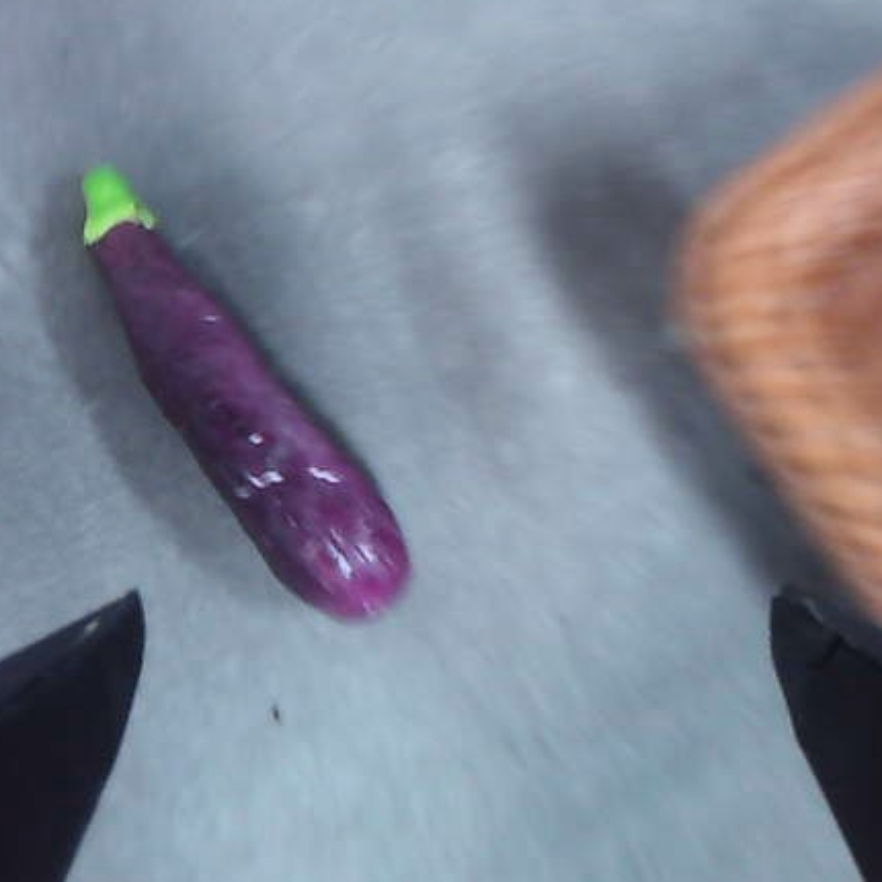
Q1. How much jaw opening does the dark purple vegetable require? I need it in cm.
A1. 3.2

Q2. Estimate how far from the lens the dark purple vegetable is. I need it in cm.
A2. 27.7

